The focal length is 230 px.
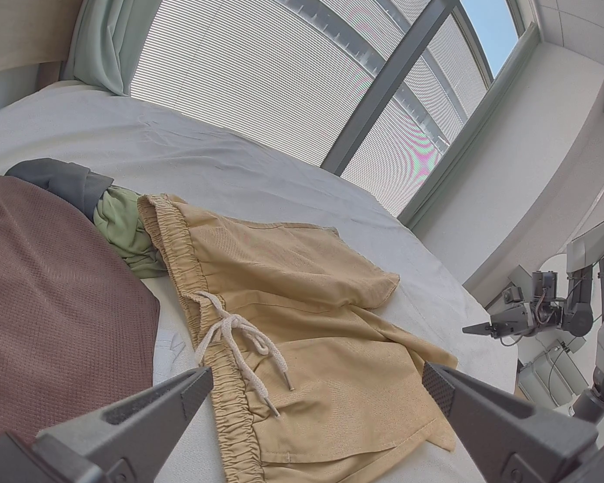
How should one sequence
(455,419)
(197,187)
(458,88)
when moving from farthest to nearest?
(458,88), (197,187), (455,419)

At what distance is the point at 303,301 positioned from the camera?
274 mm

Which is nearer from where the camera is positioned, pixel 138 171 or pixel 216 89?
pixel 138 171

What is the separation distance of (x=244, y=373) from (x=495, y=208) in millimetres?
2220

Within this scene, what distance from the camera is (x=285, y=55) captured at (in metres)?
0.997

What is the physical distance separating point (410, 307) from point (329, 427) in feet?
1.293

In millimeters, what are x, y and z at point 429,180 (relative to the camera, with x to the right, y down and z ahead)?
(1176, -587, 1883)

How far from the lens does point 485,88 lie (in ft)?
4.920

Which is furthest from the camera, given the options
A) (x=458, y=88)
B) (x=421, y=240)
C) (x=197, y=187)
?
(x=421, y=240)

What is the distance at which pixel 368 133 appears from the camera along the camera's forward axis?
1420 millimetres

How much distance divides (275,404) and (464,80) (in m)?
2.387

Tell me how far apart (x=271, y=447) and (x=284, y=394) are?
53 mm

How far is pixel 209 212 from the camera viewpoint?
0.250 m

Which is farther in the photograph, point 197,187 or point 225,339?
point 197,187

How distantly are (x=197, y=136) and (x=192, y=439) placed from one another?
0.813m

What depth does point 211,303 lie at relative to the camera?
0.201 meters

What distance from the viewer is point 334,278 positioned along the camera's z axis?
303 millimetres

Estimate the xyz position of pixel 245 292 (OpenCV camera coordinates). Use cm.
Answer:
(-6.2, 5.5, 23.6)

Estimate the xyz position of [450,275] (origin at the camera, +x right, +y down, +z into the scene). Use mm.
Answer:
(791, 175, 1045)

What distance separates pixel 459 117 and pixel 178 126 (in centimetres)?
217.7

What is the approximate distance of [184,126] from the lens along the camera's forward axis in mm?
723

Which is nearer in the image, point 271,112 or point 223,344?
point 223,344

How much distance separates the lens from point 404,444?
0.579ft
